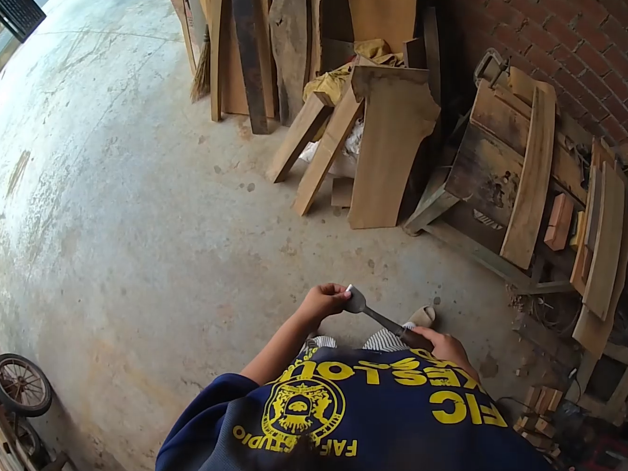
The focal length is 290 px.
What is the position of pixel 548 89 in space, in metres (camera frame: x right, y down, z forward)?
(0.866, -0.571, 0.711)

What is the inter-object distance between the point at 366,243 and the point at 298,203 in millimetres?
411

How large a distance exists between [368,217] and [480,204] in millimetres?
731

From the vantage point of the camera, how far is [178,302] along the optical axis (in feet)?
4.623

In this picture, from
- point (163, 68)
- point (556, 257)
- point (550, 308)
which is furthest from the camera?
point (163, 68)

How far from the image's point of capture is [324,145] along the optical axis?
3.823ft

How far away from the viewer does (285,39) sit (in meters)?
1.074

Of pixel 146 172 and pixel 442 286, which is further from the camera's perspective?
pixel 146 172

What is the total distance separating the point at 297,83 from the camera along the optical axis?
1288 mm

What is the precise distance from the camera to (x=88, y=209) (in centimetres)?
156.5

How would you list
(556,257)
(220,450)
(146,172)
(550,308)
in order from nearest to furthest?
(220,450) → (556,257) → (550,308) → (146,172)

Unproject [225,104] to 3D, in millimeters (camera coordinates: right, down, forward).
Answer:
(-538, -803, 1578)

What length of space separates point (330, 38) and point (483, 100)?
843 mm

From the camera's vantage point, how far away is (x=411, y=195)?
1385 mm

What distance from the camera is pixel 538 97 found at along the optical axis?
70.5 cm

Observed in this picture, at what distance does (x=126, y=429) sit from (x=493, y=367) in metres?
2.290

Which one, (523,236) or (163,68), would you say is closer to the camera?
(523,236)

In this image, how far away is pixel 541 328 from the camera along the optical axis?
1.259 meters

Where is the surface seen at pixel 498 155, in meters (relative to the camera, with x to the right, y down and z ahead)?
(0.549, -0.250, 0.721)

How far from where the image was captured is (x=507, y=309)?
133.9cm

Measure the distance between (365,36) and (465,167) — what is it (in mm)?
806

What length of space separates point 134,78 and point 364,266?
2.267 metres

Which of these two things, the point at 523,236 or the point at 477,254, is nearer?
the point at 523,236
